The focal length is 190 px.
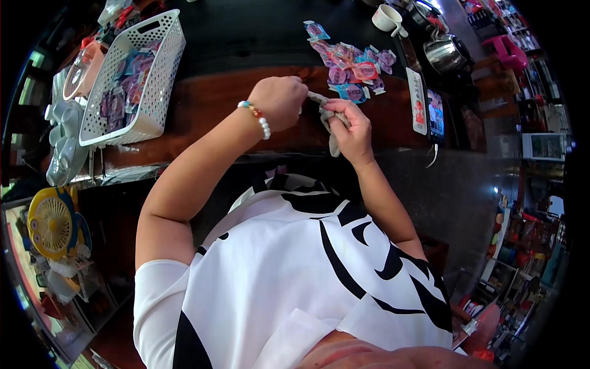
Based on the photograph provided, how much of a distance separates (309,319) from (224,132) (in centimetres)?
22.9

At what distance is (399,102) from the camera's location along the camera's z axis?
0.366 metres

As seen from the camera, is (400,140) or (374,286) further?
(400,140)

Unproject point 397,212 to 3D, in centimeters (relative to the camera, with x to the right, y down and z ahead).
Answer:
(21.0, 4.7, 32.1)

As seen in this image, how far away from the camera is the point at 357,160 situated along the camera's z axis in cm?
32.0

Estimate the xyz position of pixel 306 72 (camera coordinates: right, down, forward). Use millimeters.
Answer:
(38, -247, 348)

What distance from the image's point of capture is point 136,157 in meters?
0.316

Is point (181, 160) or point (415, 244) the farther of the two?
point (415, 244)

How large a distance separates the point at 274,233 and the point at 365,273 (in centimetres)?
11.9

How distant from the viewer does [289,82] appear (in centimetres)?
24.7

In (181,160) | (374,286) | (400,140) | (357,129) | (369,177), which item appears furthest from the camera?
(400,140)

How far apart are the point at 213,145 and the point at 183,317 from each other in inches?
7.86

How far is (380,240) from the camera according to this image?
22.6cm

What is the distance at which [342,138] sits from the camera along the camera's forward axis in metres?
0.302

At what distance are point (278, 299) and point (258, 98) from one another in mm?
248

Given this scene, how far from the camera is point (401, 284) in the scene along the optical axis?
0.575 feet

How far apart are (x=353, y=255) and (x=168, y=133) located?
407mm

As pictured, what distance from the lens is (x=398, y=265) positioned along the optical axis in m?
0.199

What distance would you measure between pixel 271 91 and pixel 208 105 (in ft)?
0.576

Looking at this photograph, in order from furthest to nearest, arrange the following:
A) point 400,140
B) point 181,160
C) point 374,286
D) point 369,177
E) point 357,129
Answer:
point 400,140 → point 369,177 → point 357,129 → point 181,160 → point 374,286

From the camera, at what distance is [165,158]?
1.083 feet

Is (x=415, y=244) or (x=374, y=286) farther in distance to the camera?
(x=415, y=244)

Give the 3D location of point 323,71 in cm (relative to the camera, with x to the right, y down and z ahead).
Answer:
(7.7, -25.4, 35.1)
